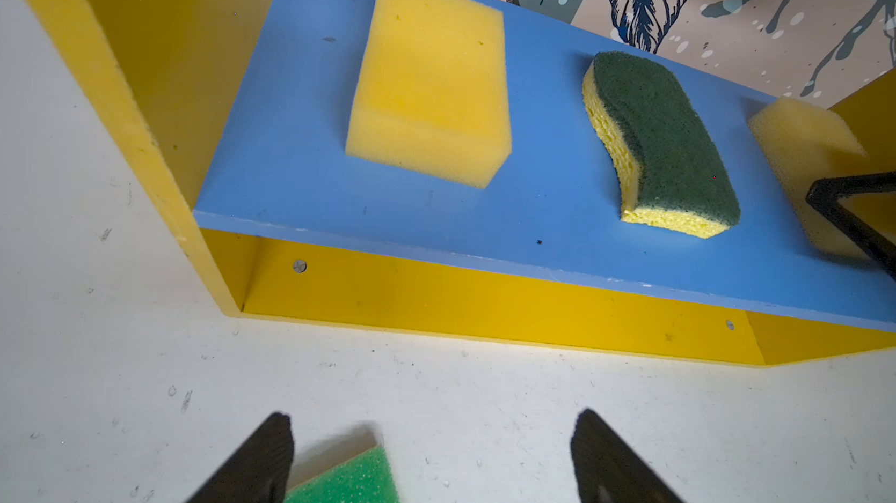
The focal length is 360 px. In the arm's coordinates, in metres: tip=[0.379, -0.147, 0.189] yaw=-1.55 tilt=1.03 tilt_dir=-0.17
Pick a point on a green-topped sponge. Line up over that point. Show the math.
Green-topped sponge: at (347, 502)
Going straight down, the gripper lands at: (345, 443)
Offset right in the picture ~ 0.001 m
Offset up in the picture ~ -0.028 m
Picture right, in the arm's axes = (cos(yaw), sin(yaw)) = (cos(-1.55), sin(-1.55)) = (0.021, -1.000)
Picture up, in the arm's axes = (-sin(yaw), cos(yaw)) = (1.000, 0.021)
Move = offset right * picture right + offset up * picture up = 0.001 * (0.021, -1.000) + (-0.028) * (1.000, 0.021) = (-0.028, -0.002) m
Target = tip + move = (0.379, -0.147) + (-0.028, -0.002) = (0.351, -0.149) m
Distance to move = sqrt((-0.028)**2 + (-0.002)**2) = 0.028 m
Lined up before the move (within 0.02 m)? 0.028 >= 0.02, so no
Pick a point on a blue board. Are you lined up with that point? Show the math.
Blue board: at (307, 173)
Going straight down, the gripper lands at: (345, 443)
Offset right in the picture ~ -0.043 m
Offset up in the picture ~ 0.094 m
Picture right, in the arm's axes = (cos(yaw), sin(yaw)) = (cos(-1.55), sin(-1.55)) = (0.021, -1.000)
Picture up, in the arm's axes = (-sin(yaw), cos(yaw)) = (1.000, 0.021)
Move = offset right * picture right + offset up * picture up = -0.043 * (0.021, -1.000) + 0.094 * (1.000, 0.021) = (0.093, 0.045) m
Target = tip + move = (0.379, -0.147) + (0.093, 0.045) = (0.472, -0.102) m
Distance to move = sqrt(0.093**2 + 0.045**2) = 0.103 m
Lined up (within 0.02 m)? 0.103 >= 0.02, so no
